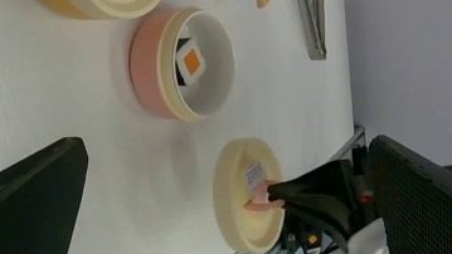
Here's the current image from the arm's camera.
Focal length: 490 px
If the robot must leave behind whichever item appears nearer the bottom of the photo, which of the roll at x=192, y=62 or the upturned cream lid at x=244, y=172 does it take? the roll
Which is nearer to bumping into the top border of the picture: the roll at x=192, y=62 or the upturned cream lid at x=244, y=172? the roll
